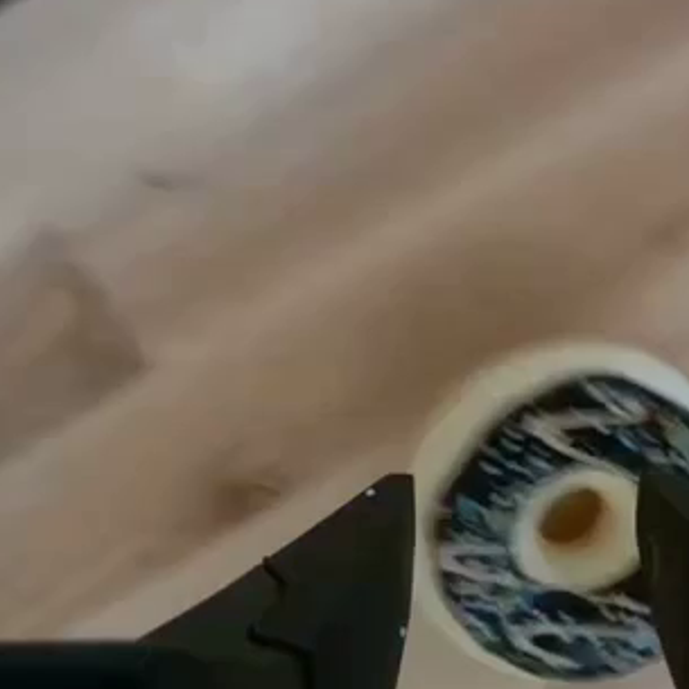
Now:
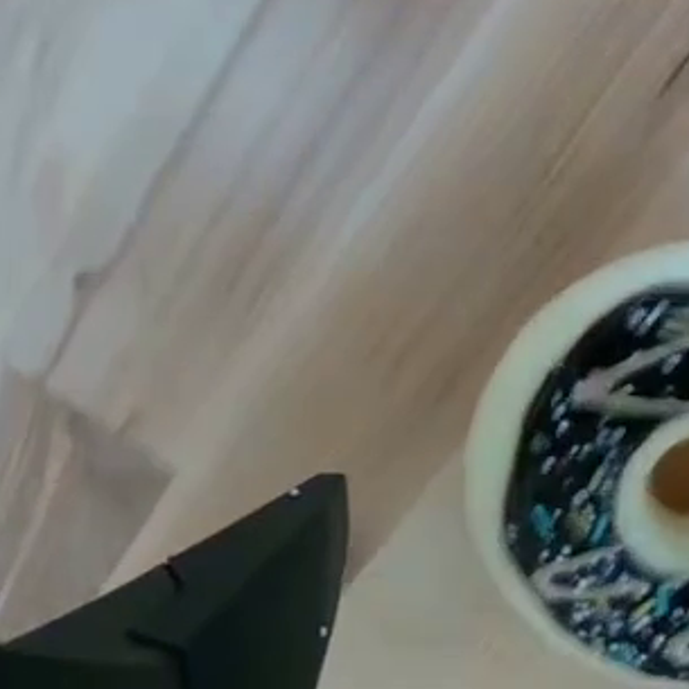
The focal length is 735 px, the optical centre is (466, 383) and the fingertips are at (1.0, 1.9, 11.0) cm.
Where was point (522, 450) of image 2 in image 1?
[478, 451]
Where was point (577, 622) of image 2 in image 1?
[462, 595]
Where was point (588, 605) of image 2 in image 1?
[475, 586]
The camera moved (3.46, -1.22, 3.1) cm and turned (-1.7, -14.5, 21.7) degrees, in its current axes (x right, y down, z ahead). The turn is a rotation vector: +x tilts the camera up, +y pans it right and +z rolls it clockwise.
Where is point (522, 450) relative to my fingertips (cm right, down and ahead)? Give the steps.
Same point in image 1: (478, 451)
Lens distortion: small
Corrected for the turn = (478, 451) rotated by (1.7, 14.5, -21.7) degrees = (686, 386)
Shift in x = 686 - 522 = 164 px
Pixels from centre = 686 - 466 = 220 px
Depth = (focal length × move right - pixels from centre × move ahead) / shift = (735 × 3.46 - 220 × 3.1) / 164 = (2543.1 - 682) / 164 = 1861.1 / 164 = 11.3 cm
Right of the camera = (x - centre x) × depth / focal length = (522 - 466) × 11.3 / 735 = 0.9 cm
Down from the camera = (y - centre y) × depth / focal length = (450 - 383) × 11.3 / 735 = 1.0 cm
Offset = (right, down, depth) - fingertips = (0.9, 1.0, 11.3) - (1.0, 1.9, 11.0) = (-0.1, -0.9, 0.3) cm
Between the fingers? maybe
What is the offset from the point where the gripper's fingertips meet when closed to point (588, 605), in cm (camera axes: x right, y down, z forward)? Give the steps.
Same point in image 1: (475, 586)
Lens distortion: small
Corrected for the turn = (475, 586) rotated by (1.7, 14.5, -21.7) degrees = (735, 518)
Shift in x = 735 - 588 = 147 px
Pixels from centre = 735 - 466 = 269 px
Depth = (focal length × move right - pixels from centre × move ahead) / shift = (735 × 3.46 - 269 × 3.1) / 147 = (2543.1 - 833.9) / 147 = 1709.2 / 147 = 11.6 cm
Right of the camera = (x - centre x) × depth / focal length = (588 - 466) × 11.6 / 735 = 1.9 cm
Down from the camera = (y - centre y) × depth / focal length = (605 - 383) × 11.6 / 735 = 3.5 cm
Offset = (right, down, depth) - fingertips = (1.9, 3.5, 11.6) - (1.0, 1.9, 11.0) = (0.9, 1.6, 0.6) cm
Between the fingers? maybe
